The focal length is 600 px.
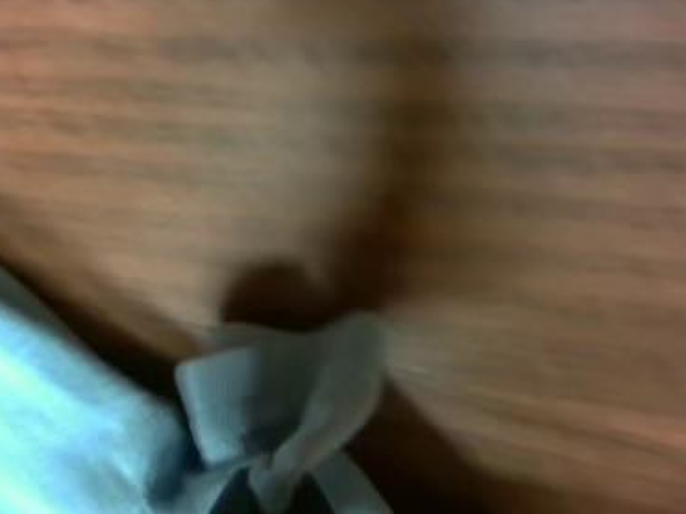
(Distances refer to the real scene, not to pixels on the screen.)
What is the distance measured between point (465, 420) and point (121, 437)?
7.0 centimetres

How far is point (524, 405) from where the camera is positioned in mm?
121

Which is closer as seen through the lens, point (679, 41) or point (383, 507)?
point (679, 41)

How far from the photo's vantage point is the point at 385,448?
12.6 centimetres

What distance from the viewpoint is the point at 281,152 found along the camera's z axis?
0.352 ft

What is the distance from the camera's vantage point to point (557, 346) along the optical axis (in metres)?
0.12

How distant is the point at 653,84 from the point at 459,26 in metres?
0.03

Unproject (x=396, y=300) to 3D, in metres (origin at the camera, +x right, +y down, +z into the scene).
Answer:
(0.010, 0.008, 0.115)

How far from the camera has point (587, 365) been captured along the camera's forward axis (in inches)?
4.62

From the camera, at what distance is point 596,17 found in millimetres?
99

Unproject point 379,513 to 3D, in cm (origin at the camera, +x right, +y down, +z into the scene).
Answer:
(0.7, 5.1, 11.8)

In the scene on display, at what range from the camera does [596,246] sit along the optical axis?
0.362 ft

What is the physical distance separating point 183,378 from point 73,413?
0.083 ft

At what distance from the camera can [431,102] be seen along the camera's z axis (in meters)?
0.10

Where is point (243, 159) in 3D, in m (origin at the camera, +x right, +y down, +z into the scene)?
(-0.018, -0.017, 0.108)

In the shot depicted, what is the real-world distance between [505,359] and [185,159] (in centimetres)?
7.1

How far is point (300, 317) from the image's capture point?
11.7cm

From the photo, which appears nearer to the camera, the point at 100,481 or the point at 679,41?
the point at 679,41

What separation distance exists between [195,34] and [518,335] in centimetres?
8.0

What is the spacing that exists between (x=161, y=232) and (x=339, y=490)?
0.201ft
